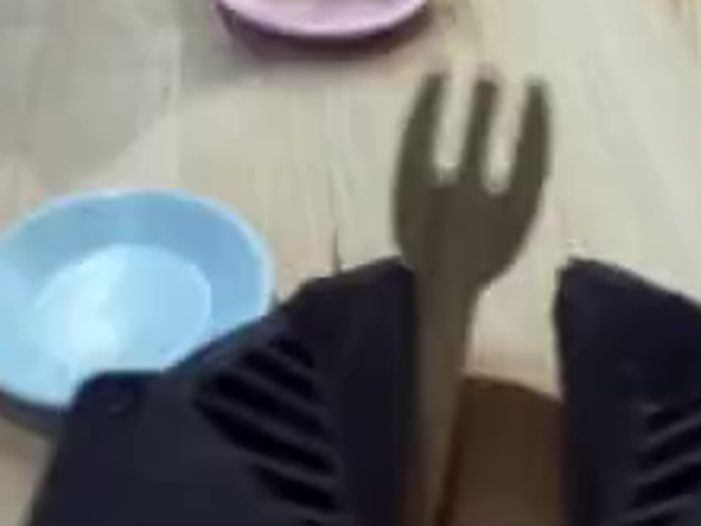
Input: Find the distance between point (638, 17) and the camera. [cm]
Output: Looks like 42.6 centimetres.
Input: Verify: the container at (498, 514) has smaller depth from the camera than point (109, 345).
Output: yes
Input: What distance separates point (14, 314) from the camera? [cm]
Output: Roughly 31.1 centimetres.
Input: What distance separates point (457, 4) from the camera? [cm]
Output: About 43.2 centimetres.
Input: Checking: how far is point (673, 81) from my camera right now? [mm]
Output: 396 millimetres from the camera.
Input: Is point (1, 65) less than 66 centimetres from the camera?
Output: yes
